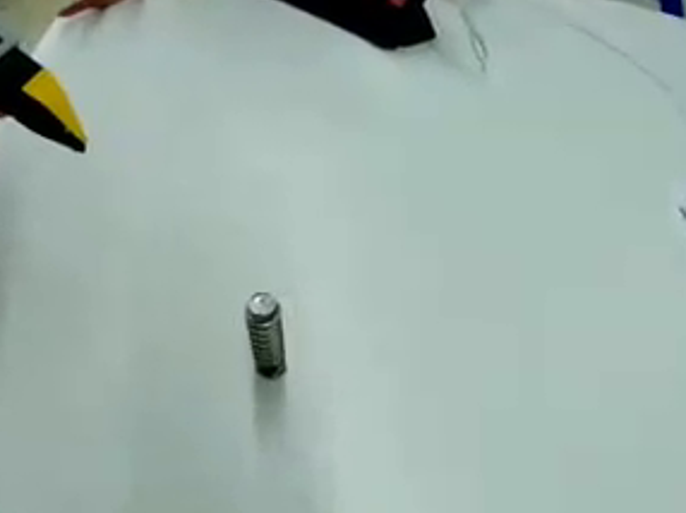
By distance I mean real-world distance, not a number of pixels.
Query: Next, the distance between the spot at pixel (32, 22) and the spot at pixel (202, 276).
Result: 295.9 cm
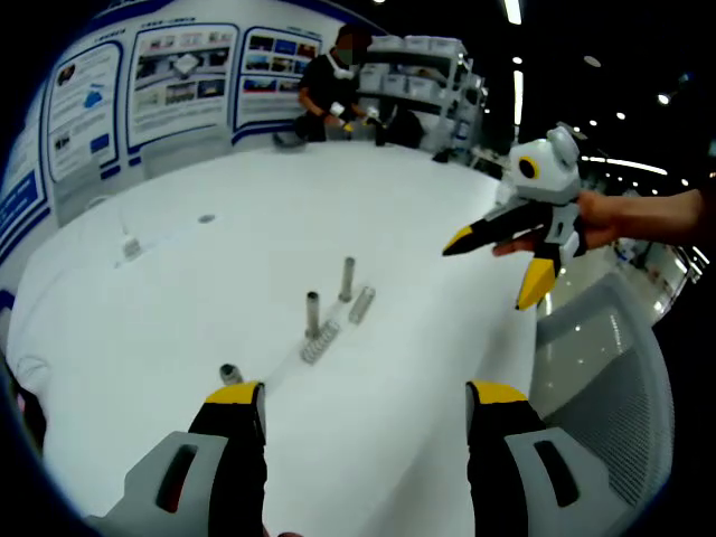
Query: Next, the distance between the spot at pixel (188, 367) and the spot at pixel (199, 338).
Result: 3.7 cm
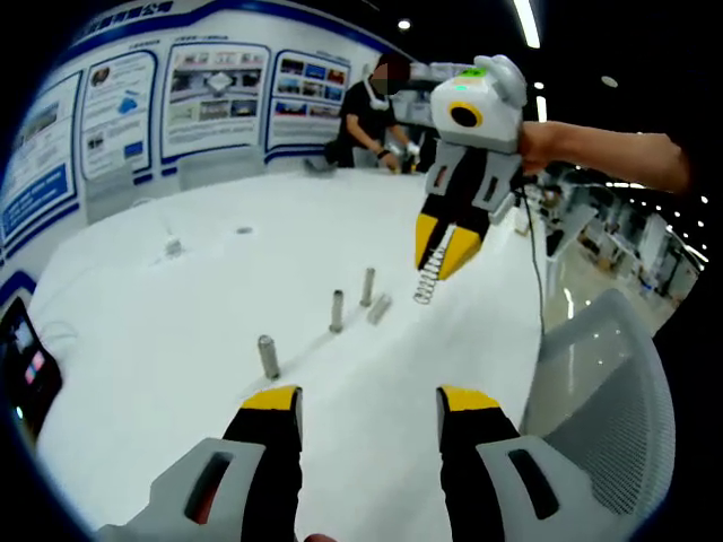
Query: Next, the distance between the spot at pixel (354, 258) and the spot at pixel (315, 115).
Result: 241.0 cm
